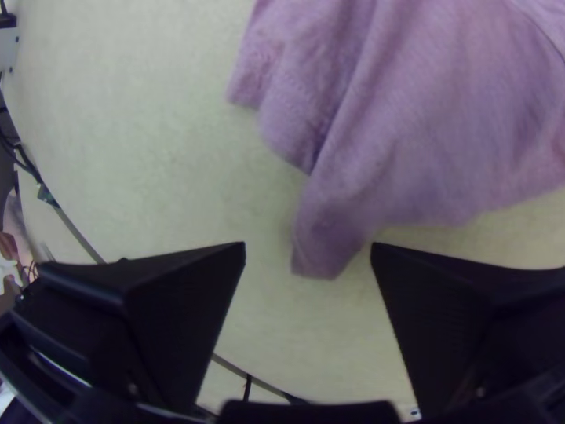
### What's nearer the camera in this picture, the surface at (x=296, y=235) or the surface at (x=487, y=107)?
the surface at (x=487, y=107)

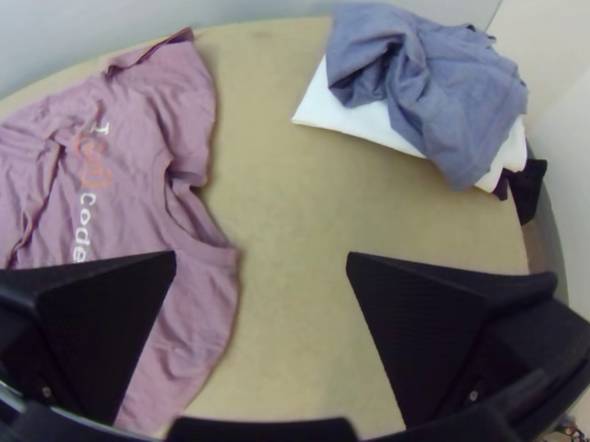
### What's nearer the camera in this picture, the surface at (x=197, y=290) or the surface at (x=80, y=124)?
the surface at (x=197, y=290)

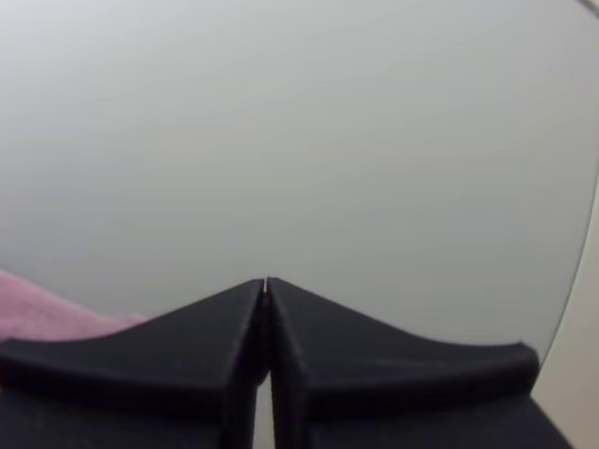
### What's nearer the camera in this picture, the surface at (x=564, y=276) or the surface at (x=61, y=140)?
the surface at (x=61, y=140)

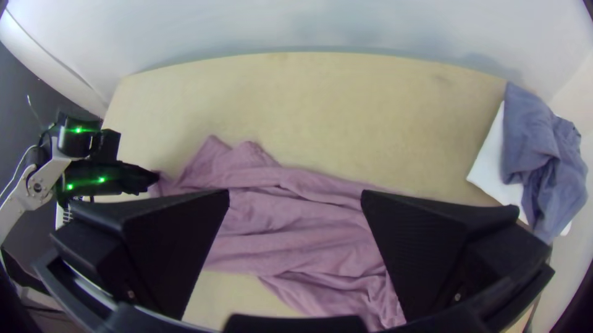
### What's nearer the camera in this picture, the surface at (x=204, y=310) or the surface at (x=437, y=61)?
the surface at (x=204, y=310)

